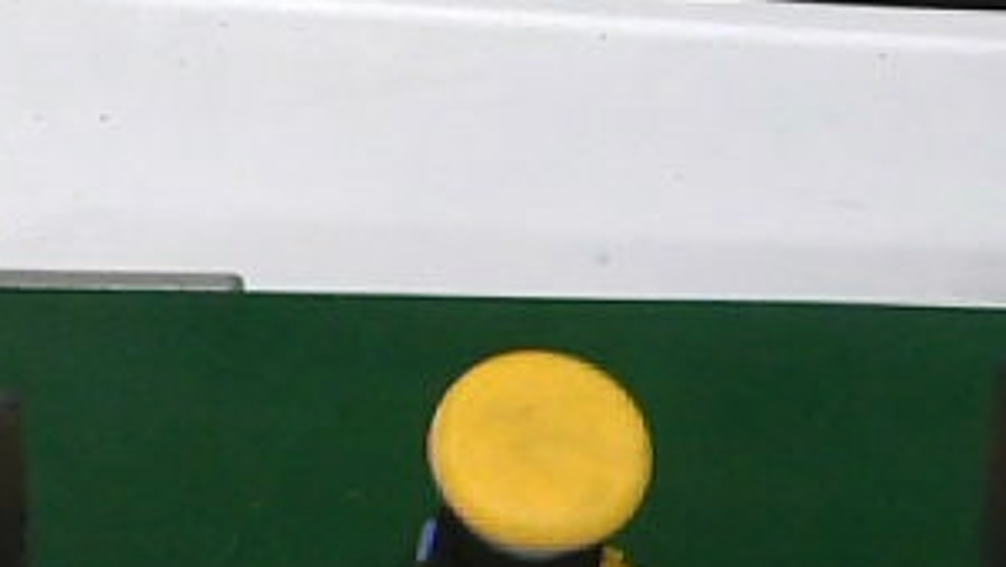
Please report the distance between the lens and the yellow button at pixel (541, 455). Answer in metres. Answer in JSON.
Answer:
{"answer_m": 0.260}
Tell me how wide the yellow button at pixel (541, 455) is. Answer in metres. Answer in JSON.
Answer:
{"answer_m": 0.035}
